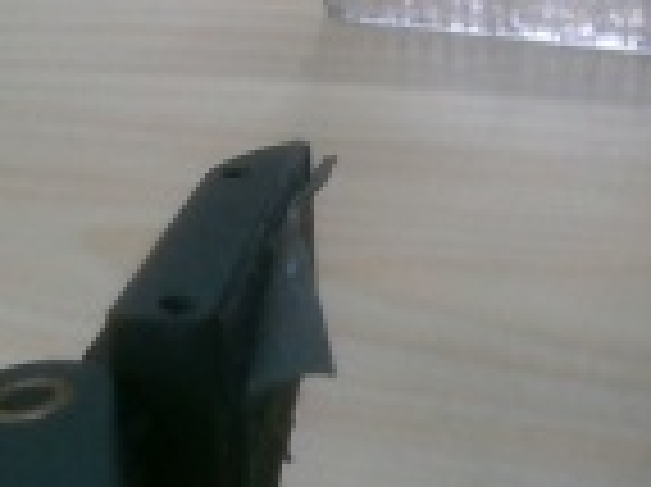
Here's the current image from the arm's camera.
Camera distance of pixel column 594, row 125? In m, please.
Maybe 0.218 meters.
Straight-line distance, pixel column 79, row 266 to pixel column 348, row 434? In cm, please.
Approximately 7.5 centimeters.
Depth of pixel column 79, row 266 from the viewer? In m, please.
Approximately 0.217 meters.
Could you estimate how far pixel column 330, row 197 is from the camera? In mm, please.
The camera is 217 millimeters from pixel column 330, row 197.
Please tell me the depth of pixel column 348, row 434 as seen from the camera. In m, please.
Estimated at 0.176 meters.
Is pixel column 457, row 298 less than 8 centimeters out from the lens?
no
